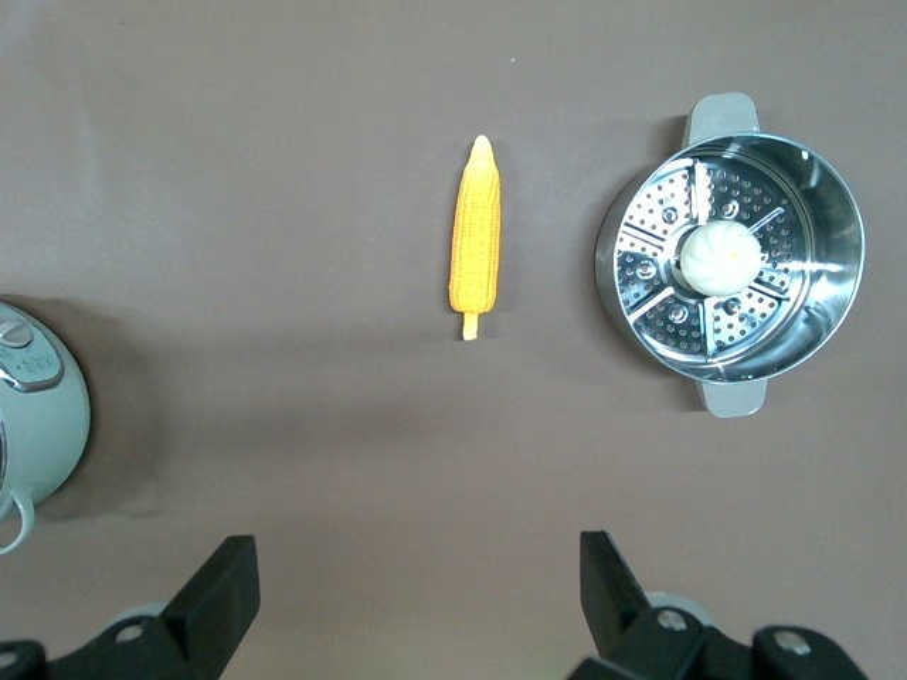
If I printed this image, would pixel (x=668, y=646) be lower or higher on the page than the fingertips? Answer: In the image, pixel (x=668, y=646) appears lower than the fingertips.
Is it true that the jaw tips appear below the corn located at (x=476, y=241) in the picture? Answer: Yes.
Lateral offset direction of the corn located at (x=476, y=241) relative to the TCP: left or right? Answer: Right, judging by the image.
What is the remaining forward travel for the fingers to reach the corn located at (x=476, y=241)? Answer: 40.3 cm or so.
